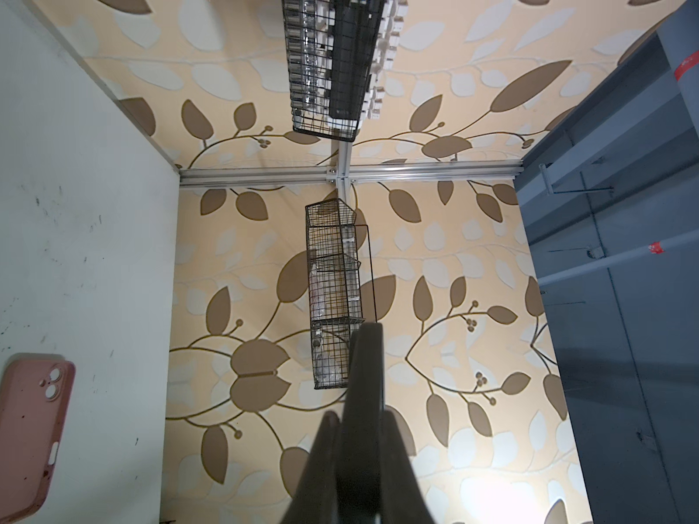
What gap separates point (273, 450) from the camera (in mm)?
663

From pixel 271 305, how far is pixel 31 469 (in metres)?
0.452

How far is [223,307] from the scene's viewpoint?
2.404 feet

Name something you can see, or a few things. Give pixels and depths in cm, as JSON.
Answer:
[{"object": "pink case", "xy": [21, 436], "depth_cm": 32.7}]

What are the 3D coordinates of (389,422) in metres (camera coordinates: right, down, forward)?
(0.012, 0.044, 0.086)

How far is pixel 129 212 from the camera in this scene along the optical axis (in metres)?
0.532

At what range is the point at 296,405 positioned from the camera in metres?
0.690

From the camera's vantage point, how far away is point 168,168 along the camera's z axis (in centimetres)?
67.6

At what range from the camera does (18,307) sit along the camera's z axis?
1.102ft

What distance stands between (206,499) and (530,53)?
1050mm

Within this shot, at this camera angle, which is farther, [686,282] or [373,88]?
[686,282]

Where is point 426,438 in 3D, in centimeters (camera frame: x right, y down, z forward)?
(18.3, 39.0, 68.4)

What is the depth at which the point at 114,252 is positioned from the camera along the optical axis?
489 mm

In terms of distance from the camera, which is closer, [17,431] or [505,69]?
[17,431]

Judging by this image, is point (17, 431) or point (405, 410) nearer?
point (17, 431)

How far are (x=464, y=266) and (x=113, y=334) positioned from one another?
2.530 feet

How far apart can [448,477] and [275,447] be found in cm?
40.4

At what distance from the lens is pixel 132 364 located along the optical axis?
516 millimetres
